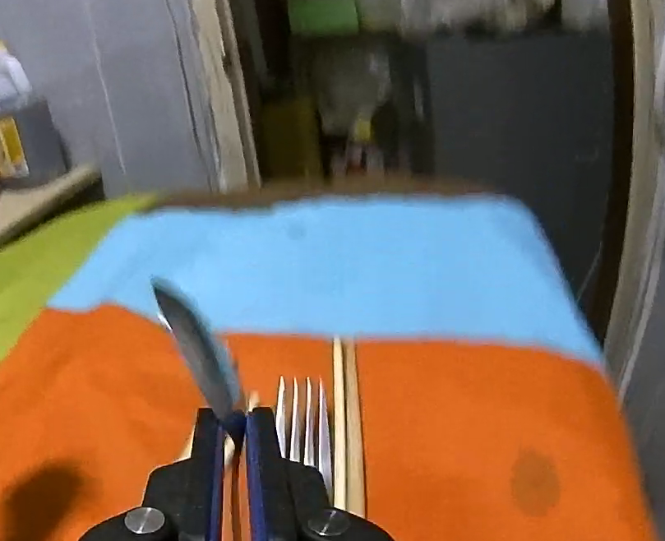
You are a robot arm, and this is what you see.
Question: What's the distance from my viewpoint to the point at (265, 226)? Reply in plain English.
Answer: 39.9 cm from the camera.

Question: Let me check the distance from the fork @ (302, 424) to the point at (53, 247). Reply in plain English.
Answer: Straight line: 33.2 cm.

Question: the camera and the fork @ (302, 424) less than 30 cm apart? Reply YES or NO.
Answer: YES.

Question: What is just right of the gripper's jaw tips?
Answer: a metal fork

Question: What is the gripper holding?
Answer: The gripper is holding a metal knife between its jaws.

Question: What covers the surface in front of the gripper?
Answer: orange, blue and green cloth

